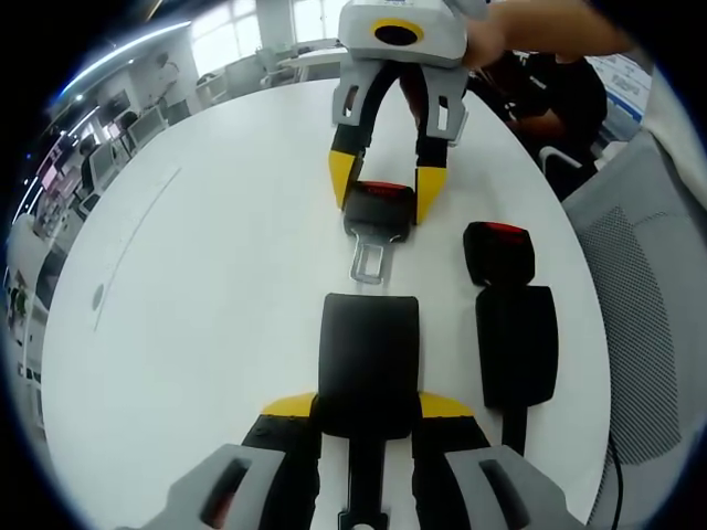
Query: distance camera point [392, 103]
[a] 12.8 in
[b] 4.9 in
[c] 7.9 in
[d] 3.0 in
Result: [a] 12.8 in
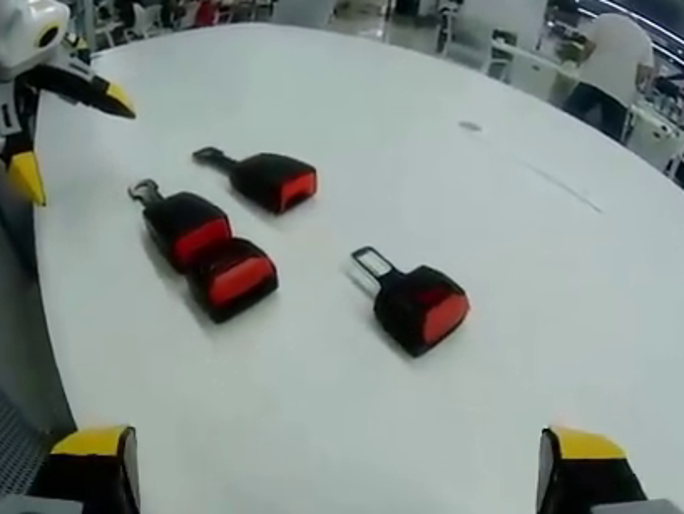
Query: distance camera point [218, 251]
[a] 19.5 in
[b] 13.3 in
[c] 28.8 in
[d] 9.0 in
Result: [d] 9.0 in
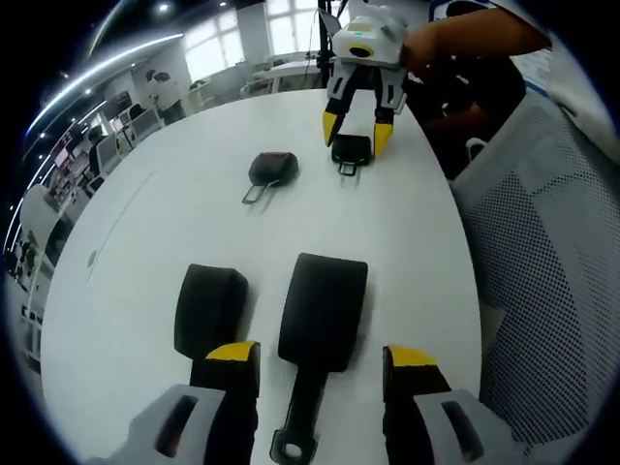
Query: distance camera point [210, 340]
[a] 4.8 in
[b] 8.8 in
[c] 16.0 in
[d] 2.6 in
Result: [a] 4.8 in
